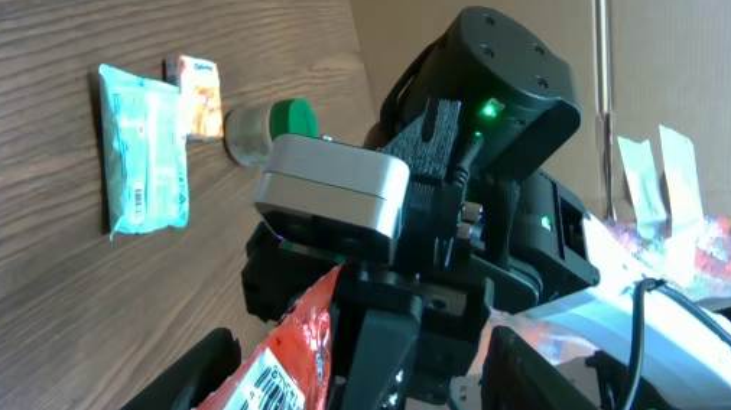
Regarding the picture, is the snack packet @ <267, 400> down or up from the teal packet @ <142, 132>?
down
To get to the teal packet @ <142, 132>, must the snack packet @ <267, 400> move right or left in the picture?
left
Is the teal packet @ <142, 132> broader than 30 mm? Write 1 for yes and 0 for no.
1
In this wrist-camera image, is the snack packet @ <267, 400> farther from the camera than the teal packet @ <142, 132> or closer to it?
closer
